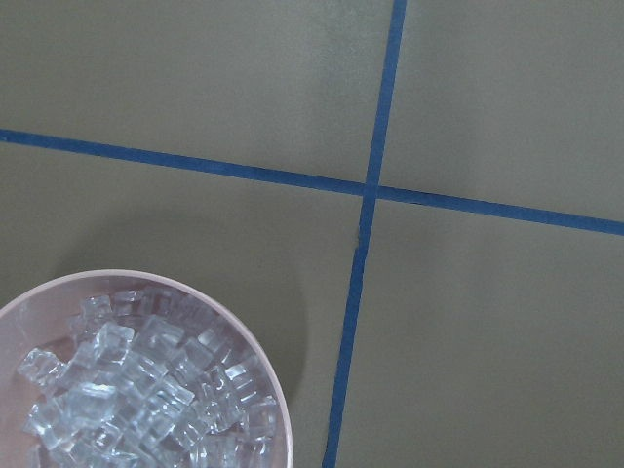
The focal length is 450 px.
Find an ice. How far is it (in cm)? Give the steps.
Location: (40, 366)
Opposite edges: (26, 356), (56, 378)
Span in pixels = sqrt((56 - 26)**2 + (378 - 356)**2) = 37 px
True span ~ 2.6 cm
Depth = focal length * true span / span in pixels = 450 * 2.6 / 37 = 31.6 cm
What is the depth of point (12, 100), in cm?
35.5
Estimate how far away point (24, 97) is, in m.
0.355
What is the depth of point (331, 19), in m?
0.351
